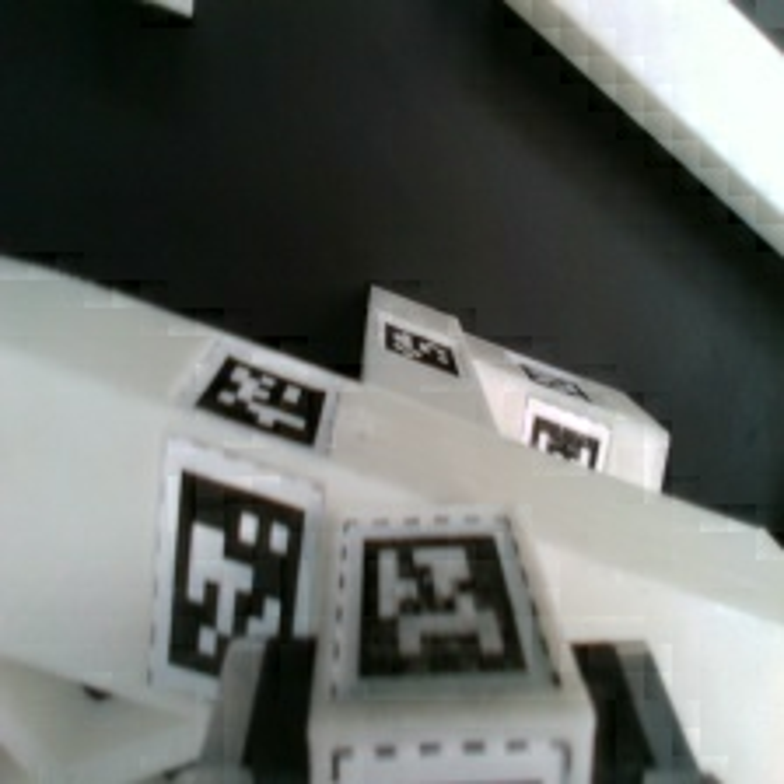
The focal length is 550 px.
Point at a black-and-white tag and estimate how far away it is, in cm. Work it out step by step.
Location: (236, 540)
Opposite edges: (159, 565), (309, 579)
Size in the image = sqrt((309 - 159)^2 + (579 - 565)^2) = 151 px
Real size ≈ 2.6 cm
Distance from the camera = focal length * real size / size in the image = 550 * 2.6 / 151 = 9.5 cm
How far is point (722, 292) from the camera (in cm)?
18.9
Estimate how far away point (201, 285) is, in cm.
18.4
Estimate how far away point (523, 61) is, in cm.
17.6
